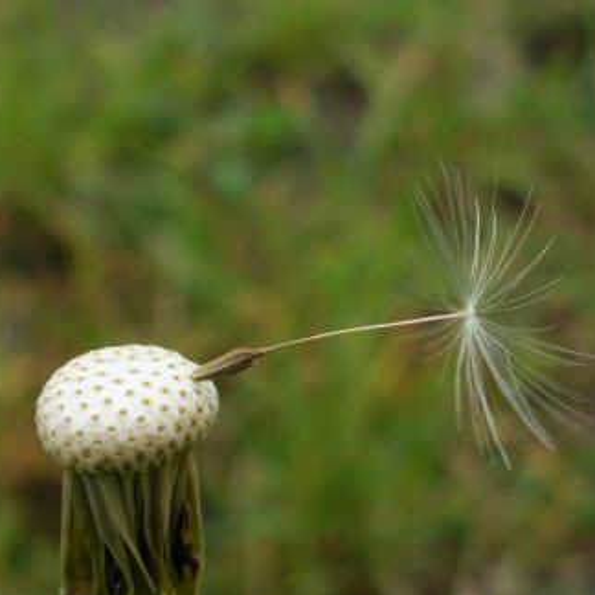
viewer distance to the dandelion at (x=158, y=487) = 0.08 meters.
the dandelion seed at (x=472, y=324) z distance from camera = 0.10 meters.
